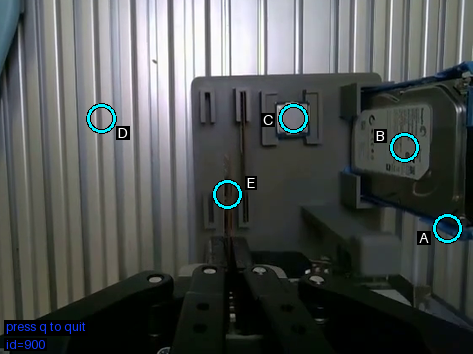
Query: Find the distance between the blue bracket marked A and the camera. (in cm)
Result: About 22.7 cm.
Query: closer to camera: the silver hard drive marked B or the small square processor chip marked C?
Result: The silver hard drive, I think.
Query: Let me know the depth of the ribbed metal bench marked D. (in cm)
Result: Looks like 36.0 cm.
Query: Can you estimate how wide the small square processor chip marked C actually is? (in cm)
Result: Around 3.4 cm across.
